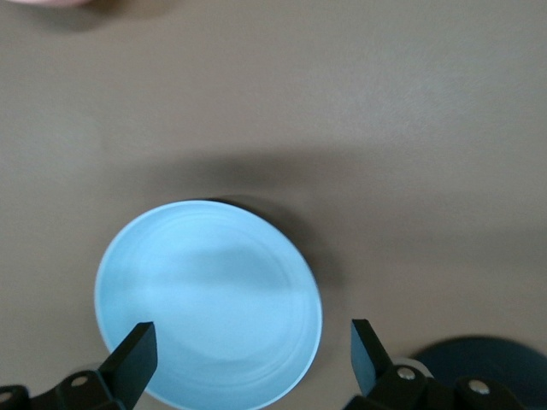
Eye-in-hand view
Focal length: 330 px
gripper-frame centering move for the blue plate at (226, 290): left by 1.3 inches, down by 1.3 inches
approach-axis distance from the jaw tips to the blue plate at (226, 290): 5.2 inches
